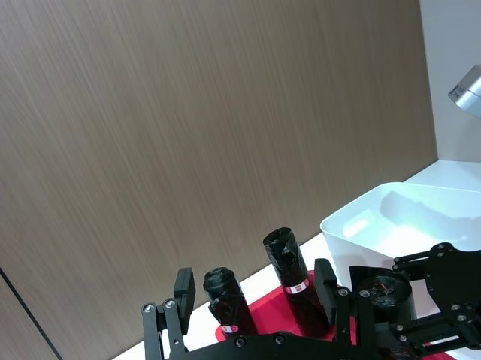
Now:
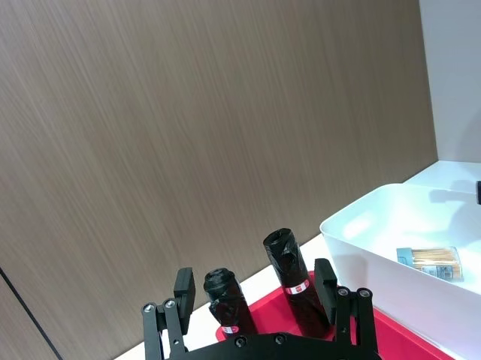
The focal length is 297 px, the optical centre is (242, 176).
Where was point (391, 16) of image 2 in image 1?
[392, 14]
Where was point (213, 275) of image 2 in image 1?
[212, 274]
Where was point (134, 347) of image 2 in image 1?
[134, 346]
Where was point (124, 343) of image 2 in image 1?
[123, 343]
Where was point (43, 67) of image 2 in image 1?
[42, 65]
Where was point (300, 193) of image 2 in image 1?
[300, 192]
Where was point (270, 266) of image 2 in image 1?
[270, 265]
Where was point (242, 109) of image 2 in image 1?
[242, 108]
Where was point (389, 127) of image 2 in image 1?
[389, 126]
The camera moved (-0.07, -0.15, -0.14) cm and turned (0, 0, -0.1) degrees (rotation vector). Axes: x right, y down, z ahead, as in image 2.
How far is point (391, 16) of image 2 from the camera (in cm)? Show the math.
Match in image 1: (392, 14)
Lens distortion: small
Without the rotation = (392, 14) rotated by (0, 0, 0.1) degrees = (392, 14)
Disparity in y = 14 - 16 = -2 px, too small to triangulate
Estimated depth ≈ 70.3 cm
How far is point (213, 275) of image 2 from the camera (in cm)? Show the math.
Match in image 1: (212, 274)
Lens distortion: small
Without the rotation = (212, 274) rotated by (0, 0, 0.1) degrees = (212, 274)
Disparity in x = 212 - 213 = -1 px, too small to triangulate
Estimated depth ≈ 36.7 cm
